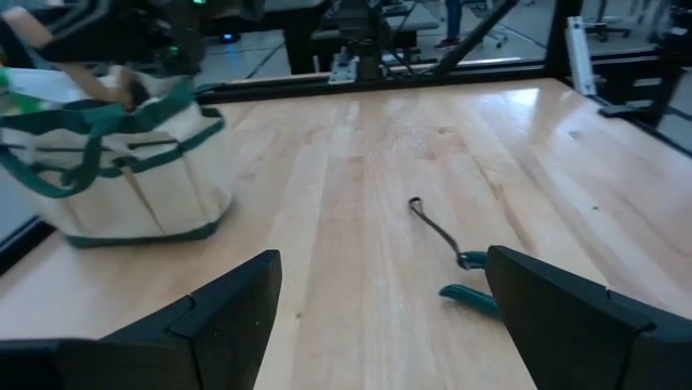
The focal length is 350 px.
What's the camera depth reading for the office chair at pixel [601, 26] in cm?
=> Approx. 364 cm
